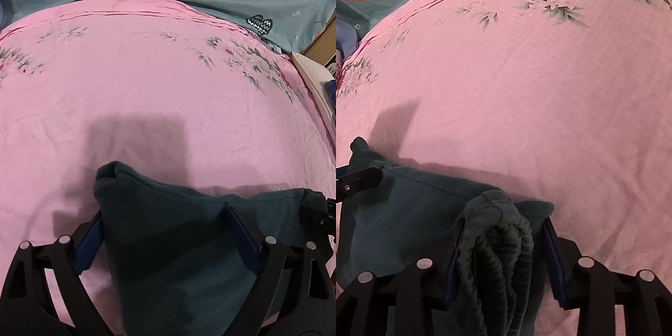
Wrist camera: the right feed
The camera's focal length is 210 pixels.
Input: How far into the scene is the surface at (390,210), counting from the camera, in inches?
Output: 6.6 inches.
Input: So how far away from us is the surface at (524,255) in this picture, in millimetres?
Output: 105 millimetres.
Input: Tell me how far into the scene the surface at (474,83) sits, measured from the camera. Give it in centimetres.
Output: 19.8 centimetres.
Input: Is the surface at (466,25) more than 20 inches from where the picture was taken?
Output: No.
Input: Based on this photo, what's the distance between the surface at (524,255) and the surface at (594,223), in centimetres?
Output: 4.6 centimetres.
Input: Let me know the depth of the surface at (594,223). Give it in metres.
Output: 0.114 metres.
